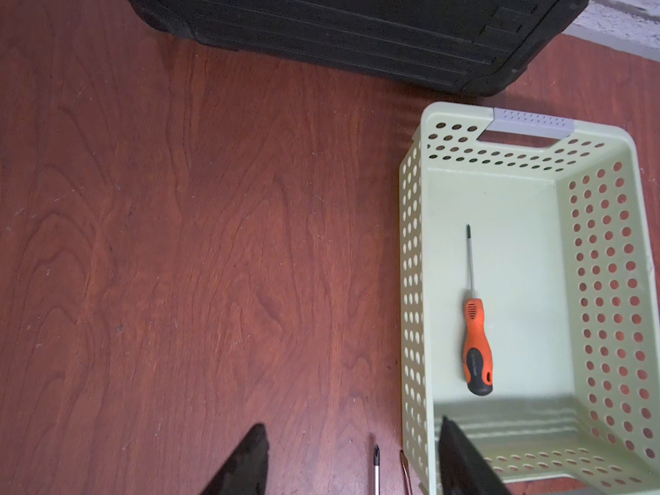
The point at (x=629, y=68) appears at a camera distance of 39 cm.
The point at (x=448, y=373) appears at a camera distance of 30 cm.
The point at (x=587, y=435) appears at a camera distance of 29 cm.
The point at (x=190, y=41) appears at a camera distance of 33 cm.
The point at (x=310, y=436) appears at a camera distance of 28 cm.
